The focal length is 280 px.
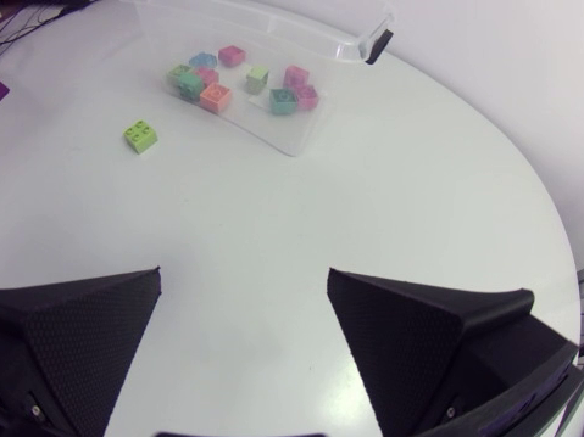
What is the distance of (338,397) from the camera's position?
0.228m

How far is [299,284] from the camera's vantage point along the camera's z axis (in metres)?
0.269

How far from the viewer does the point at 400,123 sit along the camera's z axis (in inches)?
15.92

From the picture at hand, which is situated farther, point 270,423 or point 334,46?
point 270,423

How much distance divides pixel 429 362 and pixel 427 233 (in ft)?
1.006

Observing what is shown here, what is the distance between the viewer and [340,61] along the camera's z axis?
0.178 metres

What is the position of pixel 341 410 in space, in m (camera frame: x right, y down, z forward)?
(0.057, 0.188, 0.222)

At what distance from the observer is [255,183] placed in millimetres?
308

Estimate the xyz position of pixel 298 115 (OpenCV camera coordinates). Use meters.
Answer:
(0.008, -0.102, 0.263)

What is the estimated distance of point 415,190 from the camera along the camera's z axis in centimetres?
35.0

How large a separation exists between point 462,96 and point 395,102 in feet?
0.825

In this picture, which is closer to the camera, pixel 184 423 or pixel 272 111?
pixel 184 423

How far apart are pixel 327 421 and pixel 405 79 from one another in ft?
1.861

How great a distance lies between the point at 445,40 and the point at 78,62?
756mm

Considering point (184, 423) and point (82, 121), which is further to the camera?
point (82, 121)

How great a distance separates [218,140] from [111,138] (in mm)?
149

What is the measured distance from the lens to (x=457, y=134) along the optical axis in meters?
0.433

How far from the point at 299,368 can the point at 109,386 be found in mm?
209

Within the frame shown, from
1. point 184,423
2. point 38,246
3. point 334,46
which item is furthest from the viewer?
point 38,246

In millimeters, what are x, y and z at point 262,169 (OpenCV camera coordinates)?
(-33, -57, 318)

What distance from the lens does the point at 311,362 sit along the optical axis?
0.784 feet

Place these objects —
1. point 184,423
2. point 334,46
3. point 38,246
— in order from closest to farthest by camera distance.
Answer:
point 334,46, point 184,423, point 38,246

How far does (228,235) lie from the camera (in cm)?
27.6
